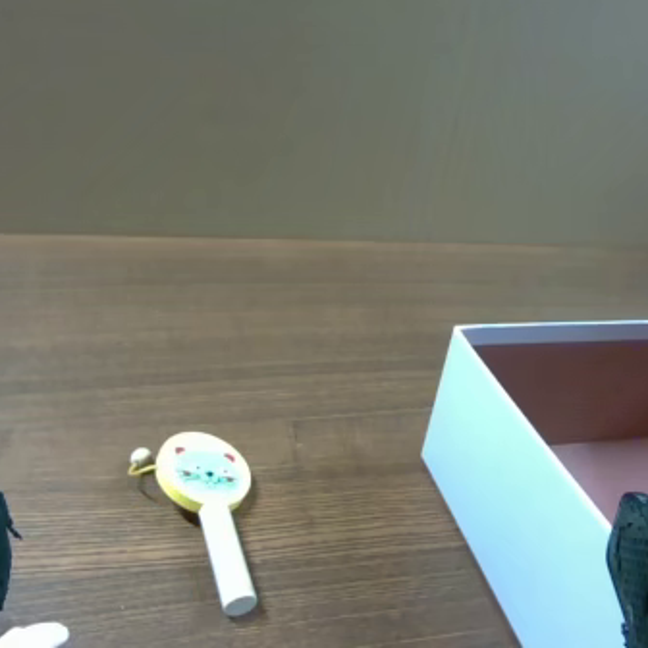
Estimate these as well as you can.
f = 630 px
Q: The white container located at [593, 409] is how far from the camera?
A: The image puts the white container located at [593, 409] at a depth of 15.0 inches.
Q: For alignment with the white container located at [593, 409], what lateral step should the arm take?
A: The side-to-side move that centers the gripper on the white container located at [593, 409] is 6.6 inches right.
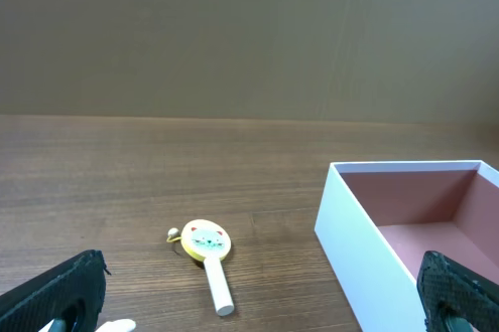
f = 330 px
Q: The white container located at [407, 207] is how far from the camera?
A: The image puts the white container at a depth of 14.9 inches.
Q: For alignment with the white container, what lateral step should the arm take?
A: The side-to-side move that centers the gripper on the white container is 6.5 inches right.
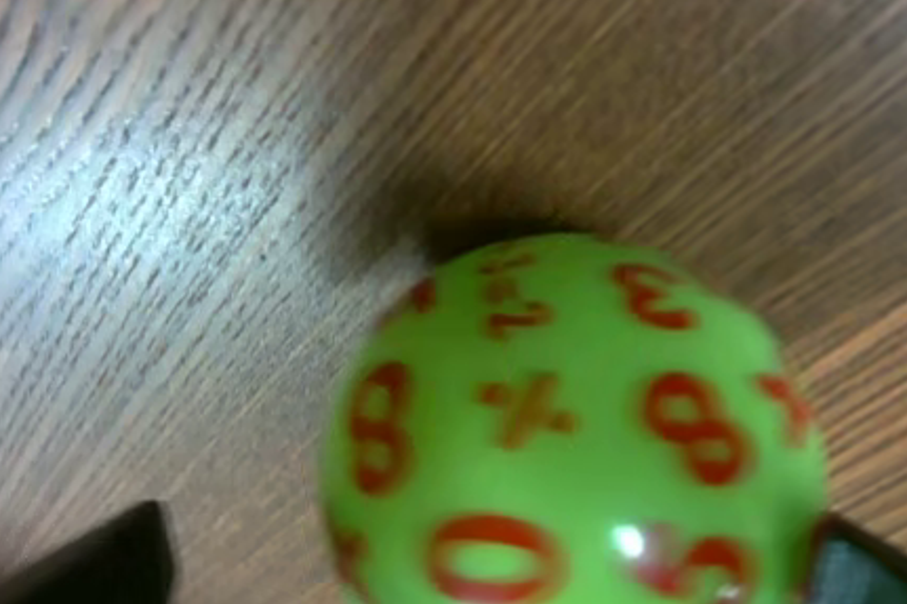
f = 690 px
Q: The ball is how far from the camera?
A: The image puts the ball at a depth of 2.6 inches.
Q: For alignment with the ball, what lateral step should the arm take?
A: The side-to-side move that centers the gripper on the ball is 0.3 inches right.
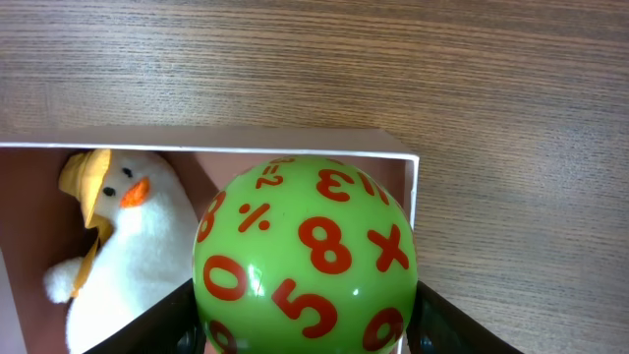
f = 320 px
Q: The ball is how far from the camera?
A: The image puts the ball at a depth of 2.7 inches.
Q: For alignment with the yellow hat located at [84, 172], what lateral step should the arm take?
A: The side-to-side move that centers the gripper on the yellow hat located at [84, 172] is 4.9 inches left.
